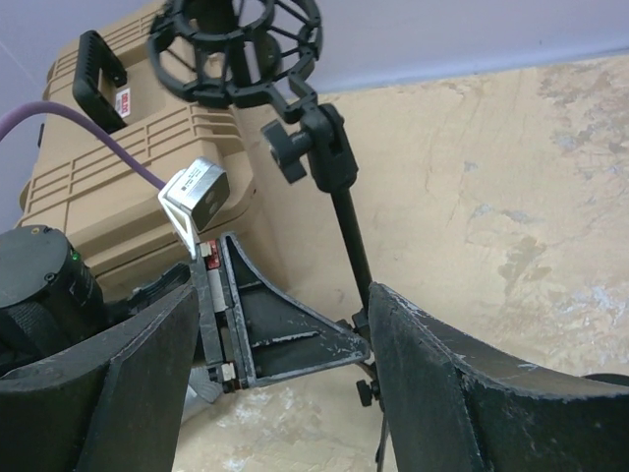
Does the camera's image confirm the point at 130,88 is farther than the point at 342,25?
No

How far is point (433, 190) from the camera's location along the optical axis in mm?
543

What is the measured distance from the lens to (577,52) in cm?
62.5

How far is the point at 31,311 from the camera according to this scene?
20.0cm

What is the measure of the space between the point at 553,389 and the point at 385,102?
0.639 m

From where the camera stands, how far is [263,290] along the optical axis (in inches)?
10.80

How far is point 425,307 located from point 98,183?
0.347 m

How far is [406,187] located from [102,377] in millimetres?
515

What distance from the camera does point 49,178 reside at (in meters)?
0.407

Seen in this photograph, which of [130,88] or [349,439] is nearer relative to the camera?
[349,439]

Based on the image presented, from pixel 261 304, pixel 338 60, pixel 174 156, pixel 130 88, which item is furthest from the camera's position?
pixel 338 60

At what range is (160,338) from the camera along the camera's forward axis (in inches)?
4.03

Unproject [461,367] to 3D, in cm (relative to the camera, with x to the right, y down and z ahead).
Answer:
(2.7, 2.5, 8.1)

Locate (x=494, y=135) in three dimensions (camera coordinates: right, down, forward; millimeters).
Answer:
(231, -130, 567)

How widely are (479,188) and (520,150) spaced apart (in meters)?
0.073

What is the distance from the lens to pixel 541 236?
1.545 feet

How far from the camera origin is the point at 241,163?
384 mm

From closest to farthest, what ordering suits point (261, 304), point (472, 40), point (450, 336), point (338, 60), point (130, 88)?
point (450, 336)
point (261, 304)
point (130, 88)
point (472, 40)
point (338, 60)

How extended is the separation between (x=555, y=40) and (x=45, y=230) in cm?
67.7

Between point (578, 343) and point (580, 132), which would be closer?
point (578, 343)

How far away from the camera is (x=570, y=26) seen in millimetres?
599

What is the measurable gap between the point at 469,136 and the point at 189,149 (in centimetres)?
38.1

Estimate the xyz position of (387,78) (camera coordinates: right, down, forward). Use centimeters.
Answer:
(11.6, -25.2, 69.5)
